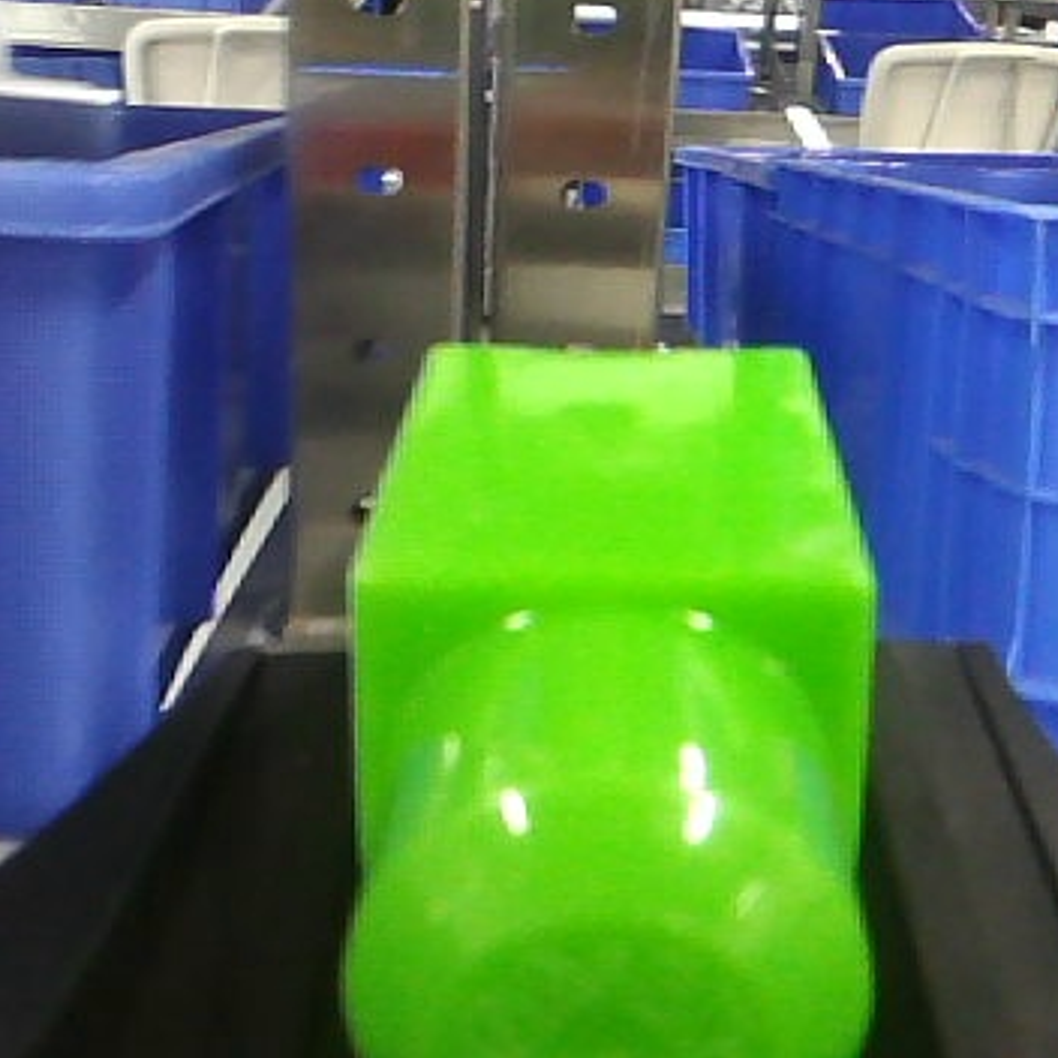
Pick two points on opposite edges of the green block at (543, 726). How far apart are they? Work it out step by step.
Actual size ≈ 3.0 cm
Endpoints: (355, 725), (869, 729)
Size in pixels = √((869 - 355)² + (729 - 725)²) = 514 px
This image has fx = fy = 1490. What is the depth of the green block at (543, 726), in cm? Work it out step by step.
Distance = focal length × actual size / size in pixels = 1490 × 3.0 / 514 = 8.7 cm
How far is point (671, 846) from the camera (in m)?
0.076
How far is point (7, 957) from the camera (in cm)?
7.3
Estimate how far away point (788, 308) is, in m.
0.650
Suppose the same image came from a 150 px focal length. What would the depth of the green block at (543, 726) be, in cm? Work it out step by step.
Distance = focal length × actual size / size in pixels = 150 × 3.0 / 514 = 0.9 cm
